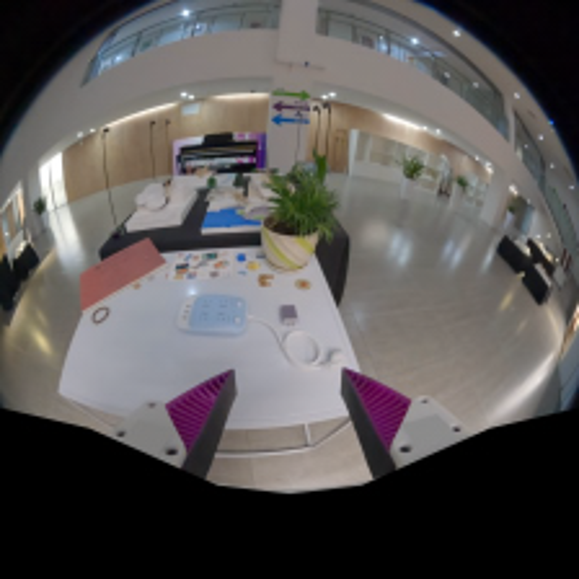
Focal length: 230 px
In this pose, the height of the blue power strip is 3.8 cm.
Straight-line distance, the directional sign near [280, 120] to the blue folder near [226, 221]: 290.0 cm.
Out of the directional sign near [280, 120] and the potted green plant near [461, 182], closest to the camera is the directional sign.
